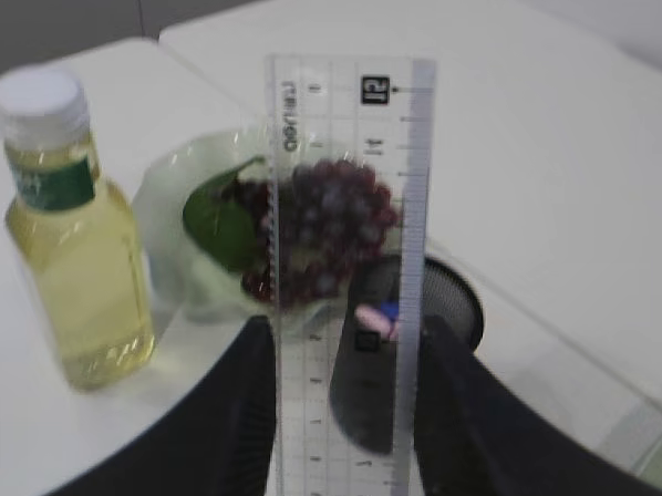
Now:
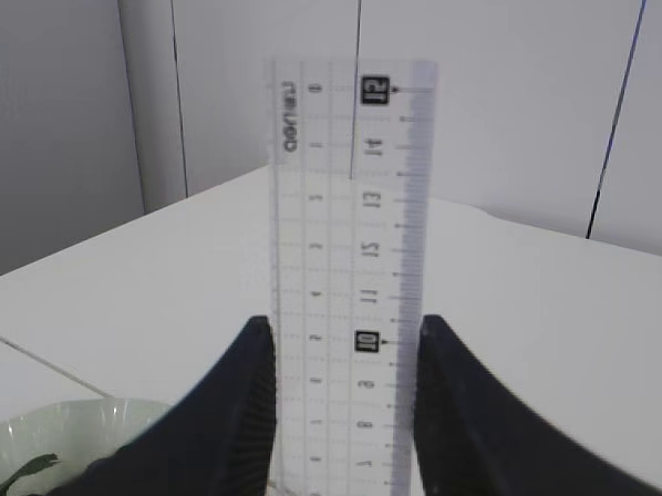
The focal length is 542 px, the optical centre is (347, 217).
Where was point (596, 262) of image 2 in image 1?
out of view
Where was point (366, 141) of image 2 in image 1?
moved
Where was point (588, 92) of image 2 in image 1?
out of view
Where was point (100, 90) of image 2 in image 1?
out of view
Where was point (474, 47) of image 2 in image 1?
out of view
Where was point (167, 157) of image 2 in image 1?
out of view
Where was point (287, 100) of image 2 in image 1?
moved
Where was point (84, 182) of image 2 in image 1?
out of view
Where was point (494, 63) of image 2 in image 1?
out of view
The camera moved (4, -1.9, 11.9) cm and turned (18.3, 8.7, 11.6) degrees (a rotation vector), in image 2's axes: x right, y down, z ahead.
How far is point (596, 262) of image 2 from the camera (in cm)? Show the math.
In image 1: out of view, so can't triangulate
Depth ≈ 69.0 cm
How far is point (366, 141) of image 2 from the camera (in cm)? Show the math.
In image 1: it moved, so can't triangulate
Depth ≈ 10.5 cm
